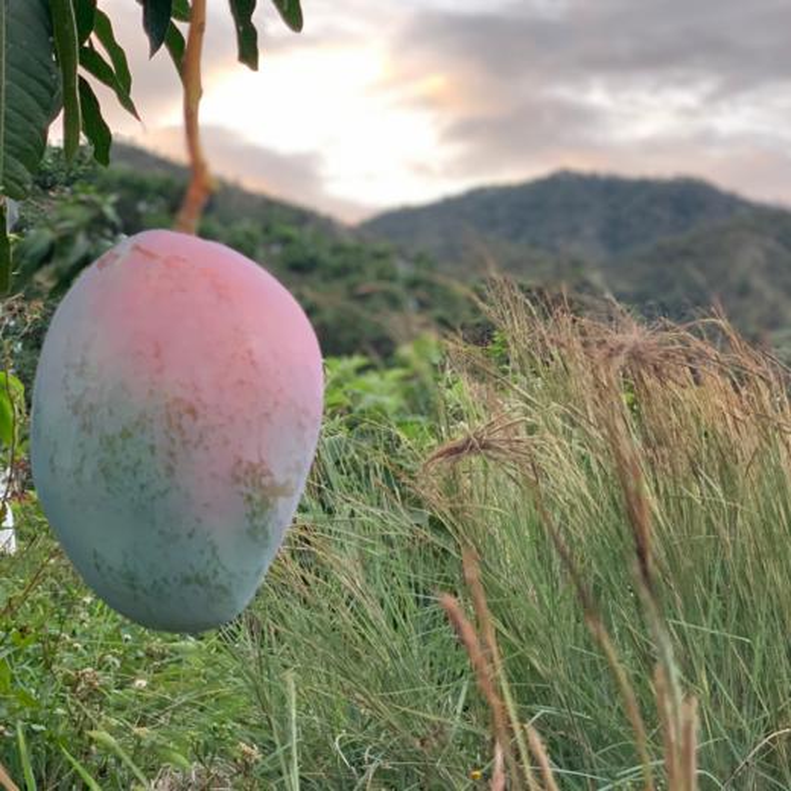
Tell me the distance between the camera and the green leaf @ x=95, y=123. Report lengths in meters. about 1.26 metres
